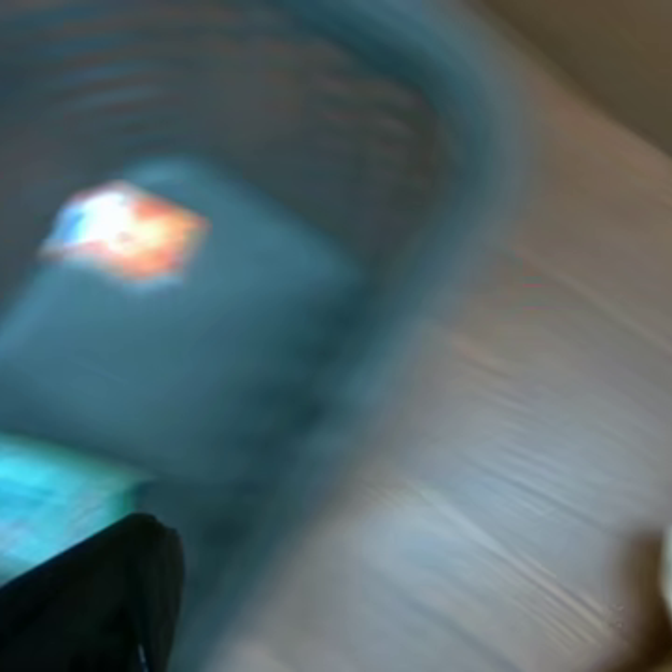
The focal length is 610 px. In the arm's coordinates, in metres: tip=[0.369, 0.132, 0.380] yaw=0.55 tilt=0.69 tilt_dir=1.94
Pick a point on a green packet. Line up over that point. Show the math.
Green packet: pixel (30, 495)
Where the gripper would land: (349, 487)
Gap right in the image ≈ -0.211 m
Gap up in the image ≈ -0.006 m
Image right, in the arm's axes = (cos(yaw), sin(yaw)) = (cos(0.55), sin(0.55)) = (0.853, 0.523)
Image up, in the arm's axes = (-sin(yaw), cos(yaw)) = (-0.523, 0.853)
Move = gap right × image right + gap up × image up = -0.211 × (0.853, 0.523) + (-0.006) × (-0.523, 0.853) = (-0.177, -0.115) m
Goal = tip + move = (0.369, 0.132) + (-0.177, -0.115) = (0.192, 0.017) m
Distance to move = √((-0.177)² + (-0.115)²) = 0.211 m
Already lined up (within 0.02 m)? 0.211 ≥ 0.02, so no
